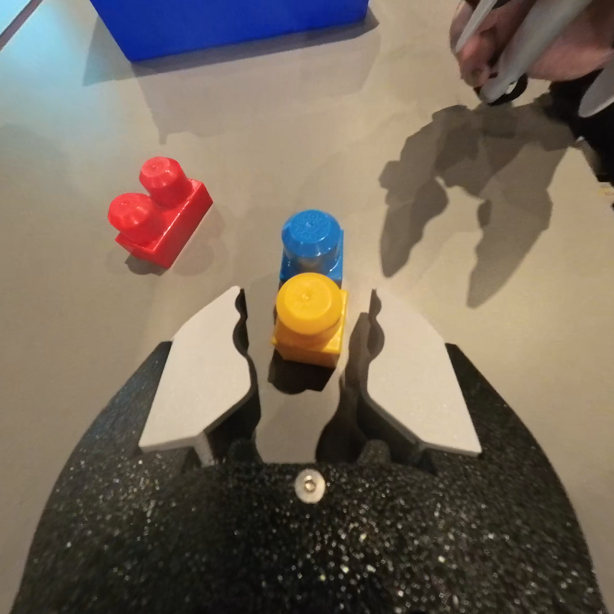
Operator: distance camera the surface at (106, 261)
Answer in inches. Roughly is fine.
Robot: 7
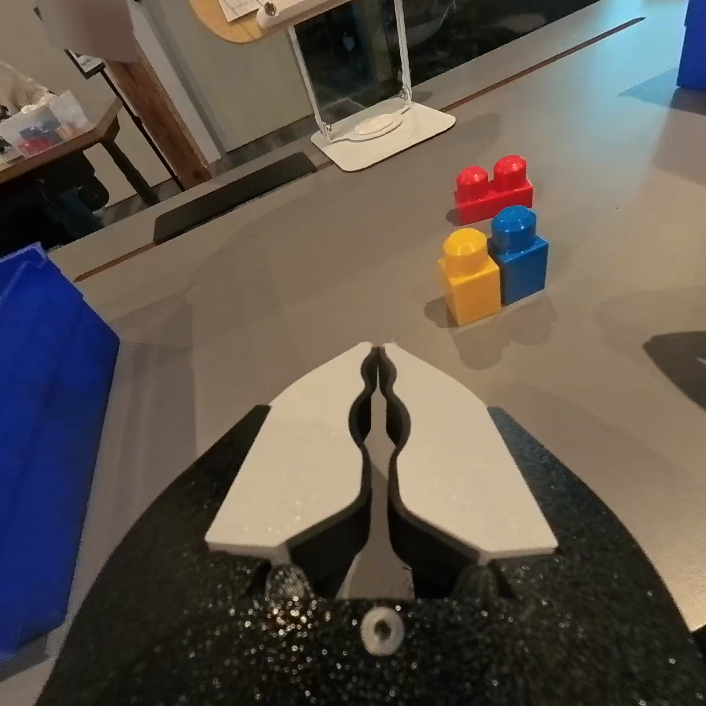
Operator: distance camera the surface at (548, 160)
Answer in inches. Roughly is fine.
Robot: 15
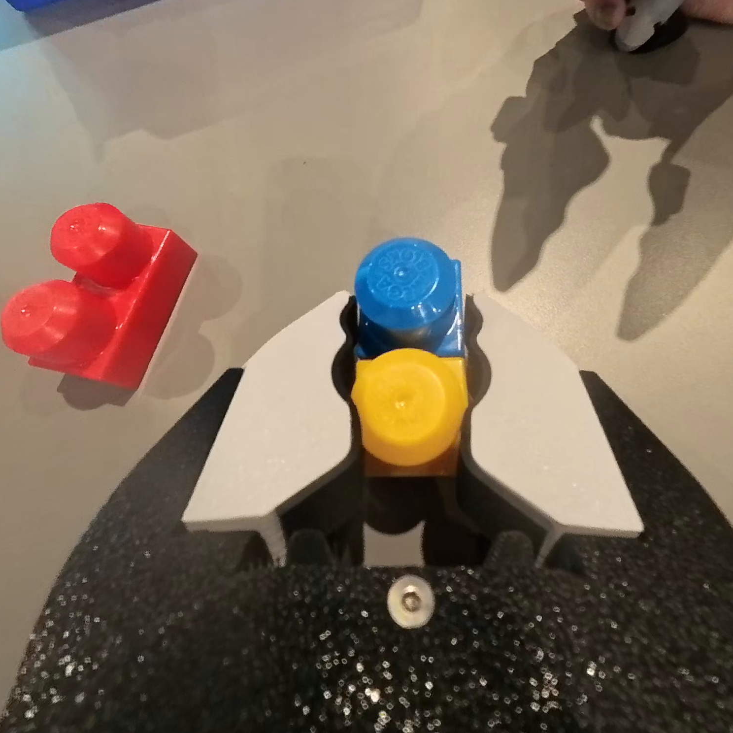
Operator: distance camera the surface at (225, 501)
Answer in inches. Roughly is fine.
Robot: 3
